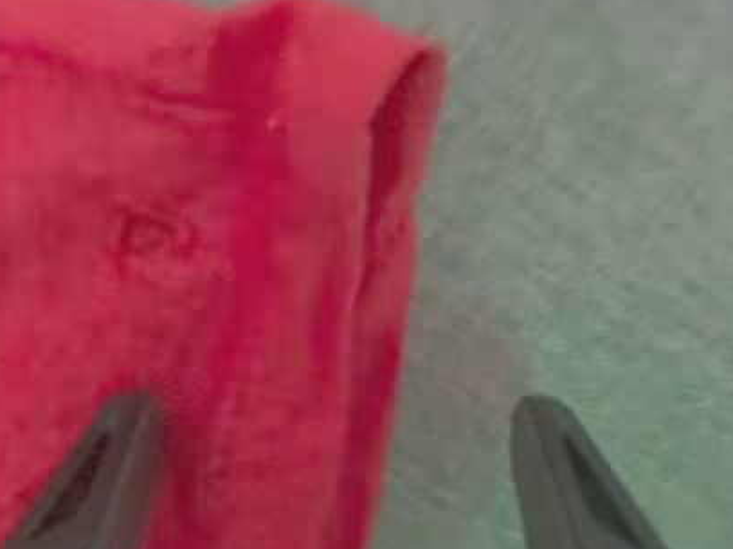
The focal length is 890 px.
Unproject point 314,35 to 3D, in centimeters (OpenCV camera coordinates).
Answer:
(-0.7, -3.1, 11.2)

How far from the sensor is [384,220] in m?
0.118

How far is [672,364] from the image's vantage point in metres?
0.133

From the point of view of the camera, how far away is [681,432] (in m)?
0.132

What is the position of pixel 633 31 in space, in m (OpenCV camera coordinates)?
(0.041, -0.037, 0.137)

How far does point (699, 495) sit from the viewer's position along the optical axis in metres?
0.131

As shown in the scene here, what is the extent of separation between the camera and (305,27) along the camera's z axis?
112 millimetres

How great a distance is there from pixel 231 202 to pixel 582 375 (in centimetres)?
5.6

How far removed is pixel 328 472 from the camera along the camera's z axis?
0.117 meters

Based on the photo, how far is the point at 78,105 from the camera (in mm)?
111

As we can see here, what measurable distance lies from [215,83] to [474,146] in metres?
0.039

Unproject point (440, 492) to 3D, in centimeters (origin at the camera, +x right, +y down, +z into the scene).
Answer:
(1.0, 3.0, 12.4)

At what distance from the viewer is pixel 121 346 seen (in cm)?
11.3

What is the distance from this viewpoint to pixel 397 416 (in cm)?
12.3

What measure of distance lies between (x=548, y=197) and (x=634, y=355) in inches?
1.03

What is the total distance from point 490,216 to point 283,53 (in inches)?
1.53
